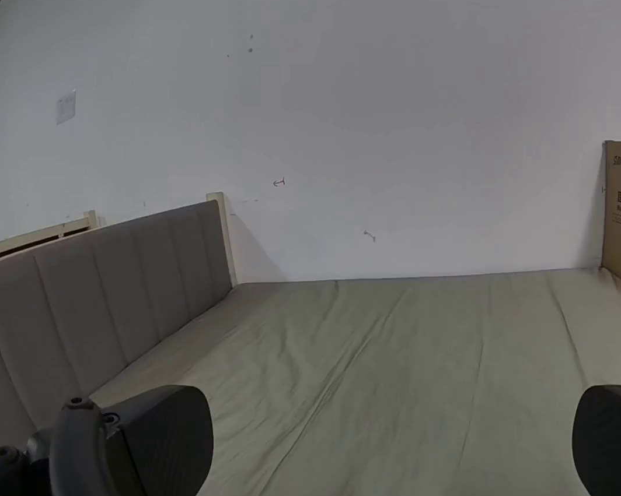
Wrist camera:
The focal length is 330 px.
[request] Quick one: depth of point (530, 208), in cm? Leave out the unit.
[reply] 98.9
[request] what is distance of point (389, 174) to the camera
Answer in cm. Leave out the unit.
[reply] 111.7
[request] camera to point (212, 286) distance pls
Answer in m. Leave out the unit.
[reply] 1.201
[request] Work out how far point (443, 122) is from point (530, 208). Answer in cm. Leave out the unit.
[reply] 44.5
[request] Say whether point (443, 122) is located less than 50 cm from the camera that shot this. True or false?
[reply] False
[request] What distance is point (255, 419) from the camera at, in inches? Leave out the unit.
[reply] 21.8
